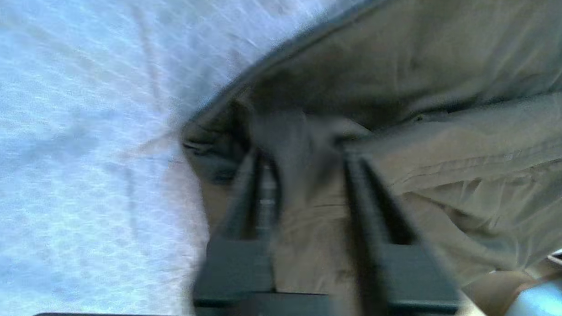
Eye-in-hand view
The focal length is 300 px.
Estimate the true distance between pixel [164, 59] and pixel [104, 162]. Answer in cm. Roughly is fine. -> roughly 6 cm
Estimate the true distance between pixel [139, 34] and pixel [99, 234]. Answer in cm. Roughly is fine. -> roughly 10 cm
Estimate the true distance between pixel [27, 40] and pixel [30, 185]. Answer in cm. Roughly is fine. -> roughly 6 cm
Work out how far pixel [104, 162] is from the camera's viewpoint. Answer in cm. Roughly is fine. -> roughly 14 cm
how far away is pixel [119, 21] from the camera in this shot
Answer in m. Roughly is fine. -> roughly 0.12 m
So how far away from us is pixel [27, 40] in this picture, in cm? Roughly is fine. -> roughly 11 cm
